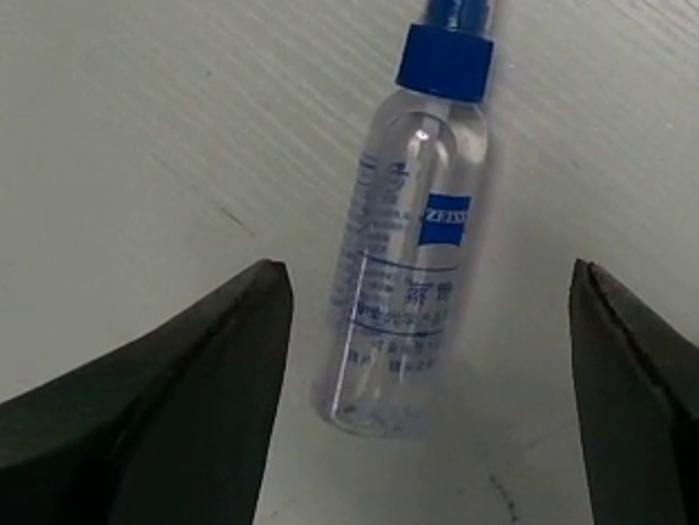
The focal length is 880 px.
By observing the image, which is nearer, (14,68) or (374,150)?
(374,150)

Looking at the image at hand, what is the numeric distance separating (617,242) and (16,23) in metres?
0.184

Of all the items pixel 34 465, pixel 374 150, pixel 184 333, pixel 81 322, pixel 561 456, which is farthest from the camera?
pixel 81 322

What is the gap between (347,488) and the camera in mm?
270

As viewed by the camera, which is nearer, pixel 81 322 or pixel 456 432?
pixel 456 432

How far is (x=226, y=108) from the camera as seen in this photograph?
0.252m

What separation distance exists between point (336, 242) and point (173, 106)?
6.1 cm

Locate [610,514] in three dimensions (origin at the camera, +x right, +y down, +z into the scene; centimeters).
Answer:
(3.4, 3.3, 11.3)

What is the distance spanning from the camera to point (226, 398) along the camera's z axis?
0.380 ft

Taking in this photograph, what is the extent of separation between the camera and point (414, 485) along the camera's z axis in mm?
265

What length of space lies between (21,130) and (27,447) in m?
0.213

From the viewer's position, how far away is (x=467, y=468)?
0.850 ft

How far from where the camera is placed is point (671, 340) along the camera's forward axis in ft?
0.339

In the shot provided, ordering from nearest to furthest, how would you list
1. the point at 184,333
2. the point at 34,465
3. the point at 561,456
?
the point at 34,465
the point at 184,333
the point at 561,456

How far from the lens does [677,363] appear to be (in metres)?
0.097

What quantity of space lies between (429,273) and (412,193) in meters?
0.021

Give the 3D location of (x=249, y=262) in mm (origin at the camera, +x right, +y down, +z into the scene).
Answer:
(-29, -1, 262)

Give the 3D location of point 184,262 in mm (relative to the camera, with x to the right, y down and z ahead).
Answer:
(-48, -1, 267)

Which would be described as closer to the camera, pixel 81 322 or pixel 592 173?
pixel 592 173

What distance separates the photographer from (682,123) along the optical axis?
0.723 feet

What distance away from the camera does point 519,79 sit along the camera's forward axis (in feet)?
0.751

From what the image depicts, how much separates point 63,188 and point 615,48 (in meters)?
0.166
